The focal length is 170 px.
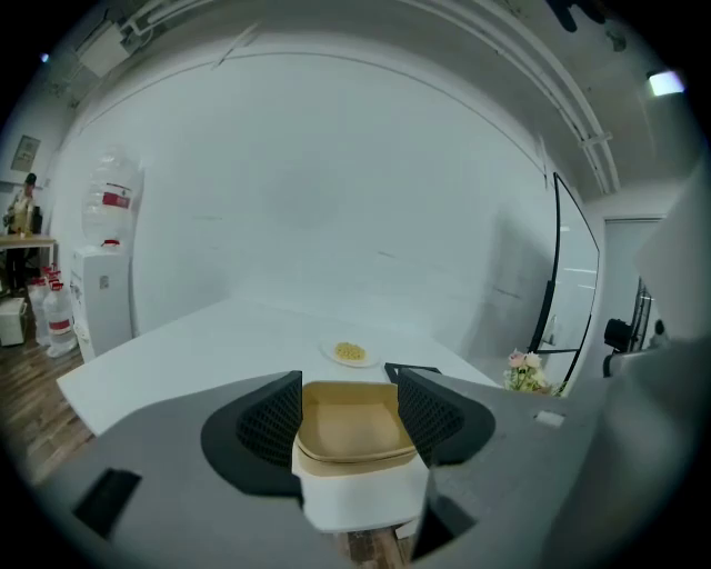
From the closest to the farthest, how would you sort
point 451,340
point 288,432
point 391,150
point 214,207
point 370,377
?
1. point 288,432
2. point 370,377
3. point 214,207
4. point 391,150
5. point 451,340

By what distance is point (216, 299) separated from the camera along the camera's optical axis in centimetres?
59.1

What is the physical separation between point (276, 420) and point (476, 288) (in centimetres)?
95.2

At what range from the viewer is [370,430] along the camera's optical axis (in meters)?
0.207

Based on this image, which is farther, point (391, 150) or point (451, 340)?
point (451, 340)

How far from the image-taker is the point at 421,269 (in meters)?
0.689

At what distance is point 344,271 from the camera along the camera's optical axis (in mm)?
648

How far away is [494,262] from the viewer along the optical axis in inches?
29.45

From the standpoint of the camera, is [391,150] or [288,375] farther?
[391,150]

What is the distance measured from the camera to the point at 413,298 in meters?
0.703

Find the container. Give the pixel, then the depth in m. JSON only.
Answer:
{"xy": [347, 428], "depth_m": 0.206}

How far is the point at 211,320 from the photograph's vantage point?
1.276 ft

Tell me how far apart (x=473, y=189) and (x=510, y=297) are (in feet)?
2.197

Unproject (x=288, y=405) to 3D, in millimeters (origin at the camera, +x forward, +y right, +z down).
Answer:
(70, -33, 58)

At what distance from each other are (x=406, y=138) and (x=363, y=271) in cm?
65.6

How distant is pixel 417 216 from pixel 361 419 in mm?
716

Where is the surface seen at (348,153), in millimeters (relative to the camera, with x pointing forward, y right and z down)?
(580, -25, -550)

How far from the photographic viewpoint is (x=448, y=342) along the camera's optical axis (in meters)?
0.764
